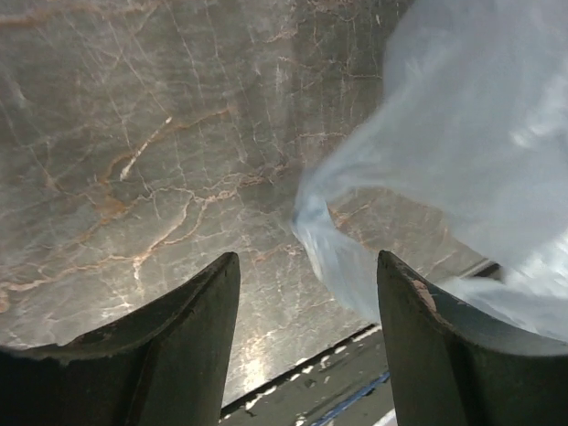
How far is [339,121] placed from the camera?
0.233 m

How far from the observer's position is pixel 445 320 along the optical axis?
0.081 m

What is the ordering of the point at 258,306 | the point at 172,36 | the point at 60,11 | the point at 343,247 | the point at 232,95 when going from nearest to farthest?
1. the point at 60,11
2. the point at 172,36
3. the point at 232,95
4. the point at 258,306
5. the point at 343,247

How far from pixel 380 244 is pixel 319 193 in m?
0.085

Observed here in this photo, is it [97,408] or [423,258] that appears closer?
[97,408]

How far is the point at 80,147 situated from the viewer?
0.500 ft

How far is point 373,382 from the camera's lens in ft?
1.130

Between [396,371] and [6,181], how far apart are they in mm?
142

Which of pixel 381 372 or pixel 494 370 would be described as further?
pixel 381 372

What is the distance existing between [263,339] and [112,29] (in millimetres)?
181

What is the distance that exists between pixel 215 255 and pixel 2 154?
98mm

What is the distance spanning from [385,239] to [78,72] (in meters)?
0.227

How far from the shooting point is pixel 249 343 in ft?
0.775

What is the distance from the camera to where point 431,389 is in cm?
8.1

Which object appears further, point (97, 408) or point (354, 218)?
point (354, 218)

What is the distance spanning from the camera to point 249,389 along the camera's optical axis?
0.248 metres

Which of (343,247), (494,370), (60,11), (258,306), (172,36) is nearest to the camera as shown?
(494,370)

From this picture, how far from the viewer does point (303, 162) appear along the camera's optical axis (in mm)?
225

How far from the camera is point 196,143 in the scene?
0.181 m

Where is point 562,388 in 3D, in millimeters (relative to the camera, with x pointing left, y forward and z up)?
(-32, 42, -20)

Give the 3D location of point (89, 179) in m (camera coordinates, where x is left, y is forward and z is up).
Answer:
(0.075, 0.157, 0.013)

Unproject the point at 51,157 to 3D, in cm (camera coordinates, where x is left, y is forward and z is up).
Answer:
(8.3, 14.7, 2.0)

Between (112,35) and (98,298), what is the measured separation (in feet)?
0.346
